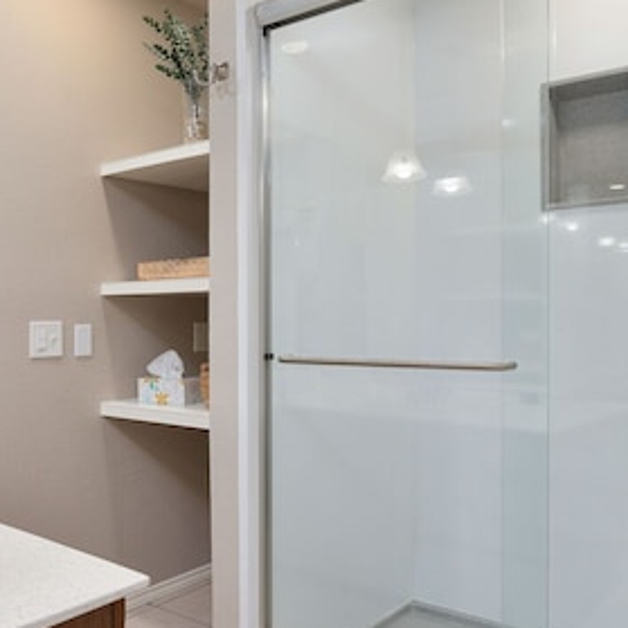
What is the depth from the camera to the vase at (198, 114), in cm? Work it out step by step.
Edges: (204, 92), (203, 140)
Physical size parallel to the image plane ≈ 16.4 cm
Size in the image = sqrt((204 - 203)^2 + (140 - 92)^2) = 48 px
Focal length ≈ 690 px
Distance = focal length * physical size / size in the image = 690 * 16.4 / 48 = 235.7 cm
